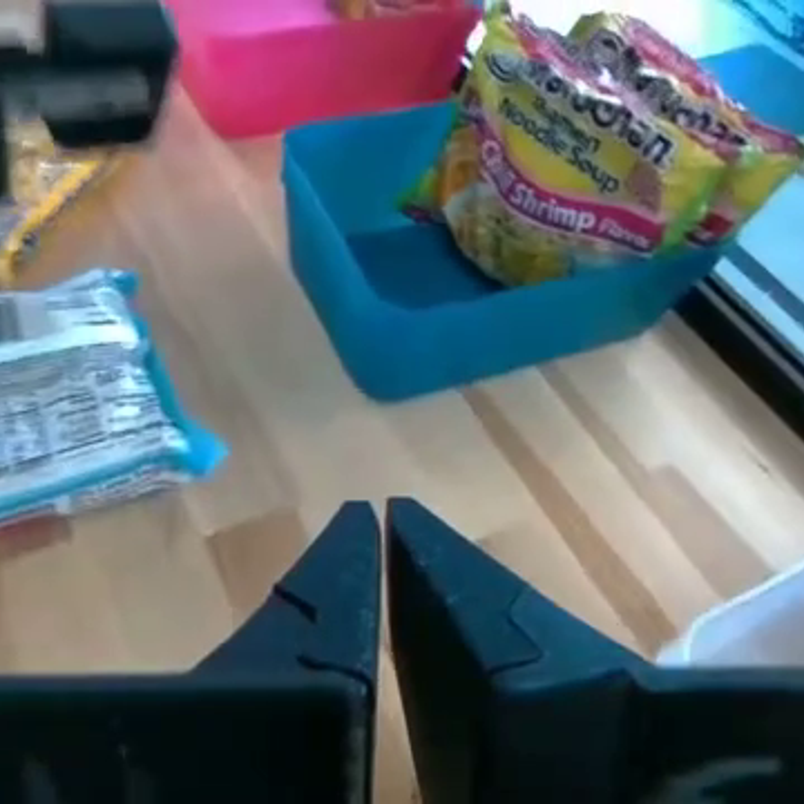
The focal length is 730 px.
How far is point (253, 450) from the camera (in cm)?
30.7
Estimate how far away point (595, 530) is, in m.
0.302
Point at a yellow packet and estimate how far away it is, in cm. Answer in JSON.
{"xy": [568, 182], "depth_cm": 31.6}
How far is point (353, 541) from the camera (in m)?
0.088
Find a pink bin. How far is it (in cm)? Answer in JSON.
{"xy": [286, 65], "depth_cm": 40.5}
